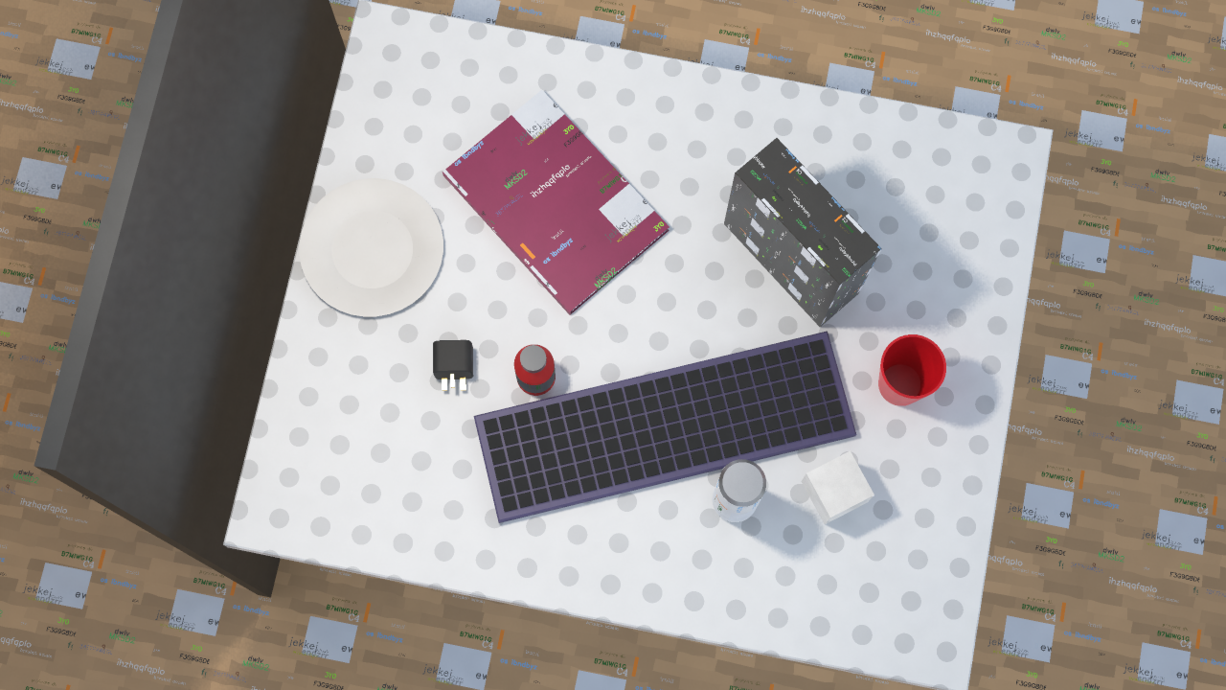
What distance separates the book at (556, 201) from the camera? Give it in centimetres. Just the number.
228
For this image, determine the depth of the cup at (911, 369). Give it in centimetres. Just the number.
224
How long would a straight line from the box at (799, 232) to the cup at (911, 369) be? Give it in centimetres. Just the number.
27
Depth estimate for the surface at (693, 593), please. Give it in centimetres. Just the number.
218
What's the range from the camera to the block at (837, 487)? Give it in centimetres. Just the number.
215
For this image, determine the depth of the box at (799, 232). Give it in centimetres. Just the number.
208
